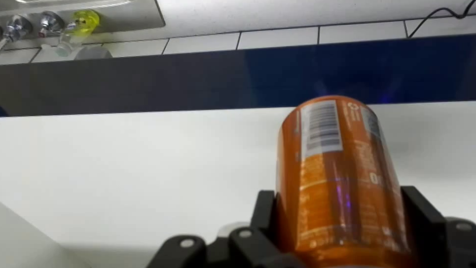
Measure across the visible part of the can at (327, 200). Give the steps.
Actual size ≈ 5.1 cm
Edges: (278, 214), (398, 182)
Size in the image = √((398 − 278)² + (214 − 182)²) = 124 px
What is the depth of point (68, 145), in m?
0.311
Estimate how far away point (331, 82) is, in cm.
25.7
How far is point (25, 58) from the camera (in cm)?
103.0
